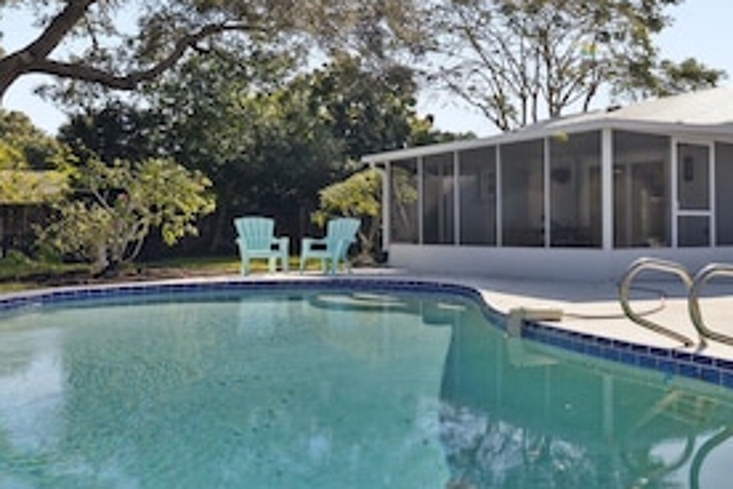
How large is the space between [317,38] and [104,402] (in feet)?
44.1

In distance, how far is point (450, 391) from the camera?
637cm

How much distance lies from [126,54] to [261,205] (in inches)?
176

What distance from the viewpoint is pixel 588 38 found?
88.7ft

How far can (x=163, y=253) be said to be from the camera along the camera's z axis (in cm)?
2124

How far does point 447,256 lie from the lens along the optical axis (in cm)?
1576

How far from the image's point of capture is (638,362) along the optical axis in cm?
664

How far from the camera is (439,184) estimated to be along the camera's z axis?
15998mm

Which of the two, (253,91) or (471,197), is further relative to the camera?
(253,91)

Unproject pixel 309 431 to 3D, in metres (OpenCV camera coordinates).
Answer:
(-0.31, 1.09, 5.34)

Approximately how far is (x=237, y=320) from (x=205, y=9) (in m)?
10.2

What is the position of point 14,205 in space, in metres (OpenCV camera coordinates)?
(-7.40, -0.85, 20.82)

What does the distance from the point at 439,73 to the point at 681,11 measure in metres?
7.98

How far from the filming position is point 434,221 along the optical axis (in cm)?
1623

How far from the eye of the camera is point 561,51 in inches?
1074

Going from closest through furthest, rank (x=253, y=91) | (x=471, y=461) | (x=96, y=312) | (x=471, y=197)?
(x=471, y=461)
(x=96, y=312)
(x=471, y=197)
(x=253, y=91)

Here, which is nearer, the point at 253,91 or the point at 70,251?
the point at 70,251

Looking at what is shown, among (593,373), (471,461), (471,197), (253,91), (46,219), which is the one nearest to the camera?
(471,461)

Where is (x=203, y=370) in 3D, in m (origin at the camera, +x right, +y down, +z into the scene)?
(-1.28, 1.02, 7.62)

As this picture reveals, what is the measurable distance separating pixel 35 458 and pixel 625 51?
25108 mm

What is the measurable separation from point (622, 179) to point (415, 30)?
27.6ft

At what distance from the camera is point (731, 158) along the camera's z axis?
12.7 m

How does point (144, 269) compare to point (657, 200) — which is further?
point (144, 269)
